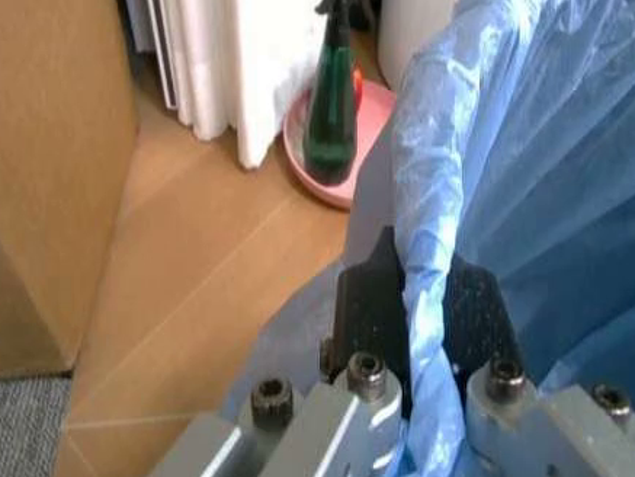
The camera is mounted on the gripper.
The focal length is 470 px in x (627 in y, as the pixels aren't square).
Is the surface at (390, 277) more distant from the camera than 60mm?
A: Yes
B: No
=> A
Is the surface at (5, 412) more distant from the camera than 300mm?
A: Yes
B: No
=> A
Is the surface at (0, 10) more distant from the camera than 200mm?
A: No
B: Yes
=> B
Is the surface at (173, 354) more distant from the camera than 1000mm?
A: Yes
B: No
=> B
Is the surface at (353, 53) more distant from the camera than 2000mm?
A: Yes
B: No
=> B
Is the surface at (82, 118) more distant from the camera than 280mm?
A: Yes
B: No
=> A
